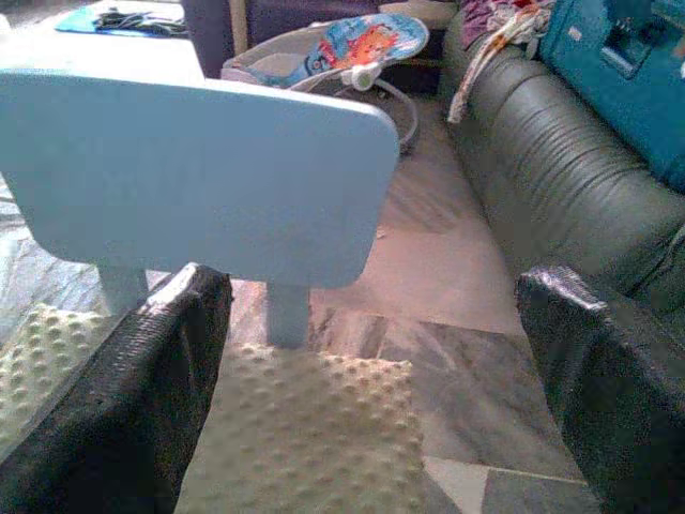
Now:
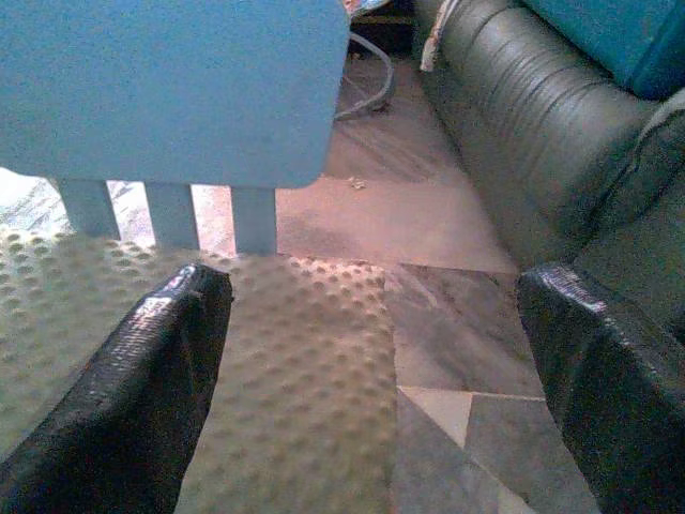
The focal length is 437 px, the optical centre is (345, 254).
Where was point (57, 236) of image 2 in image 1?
[93, 321]
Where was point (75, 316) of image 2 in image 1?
hidden
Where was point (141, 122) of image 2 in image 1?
[185, 220]
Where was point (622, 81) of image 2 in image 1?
[658, 173]
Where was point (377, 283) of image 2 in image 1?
[406, 384]
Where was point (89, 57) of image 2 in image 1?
[140, 161]
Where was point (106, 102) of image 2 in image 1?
[152, 201]
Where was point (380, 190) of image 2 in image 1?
[401, 239]
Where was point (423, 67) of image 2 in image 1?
[450, 119]
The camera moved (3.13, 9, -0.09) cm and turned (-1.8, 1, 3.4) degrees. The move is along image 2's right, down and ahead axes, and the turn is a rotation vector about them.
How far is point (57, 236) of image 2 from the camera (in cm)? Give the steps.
Same point in image 1: (93, 321)
Lens distortion: small
Corrected for the turn = (93, 321) rotated by (1.8, -1, -3.4) degrees = (88, 323)
Disparity in y = 323 − 236 = 87 px
Pixels from centre = 323 − 254 = 69 px
Depth = (focal length × move down − pixels from centre × move ahead) ÷ disparity = (437 × 9 − 69 × (-0.09)) ÷ 87 = (3933 − (-6.21)) ÷ 87 = 3939.21 ÷ 87 = 45.3 cm
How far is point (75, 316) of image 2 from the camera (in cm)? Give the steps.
Same point in image 1: hidden, so can't triangulate
Estimated depth ≈ 38.1 cm
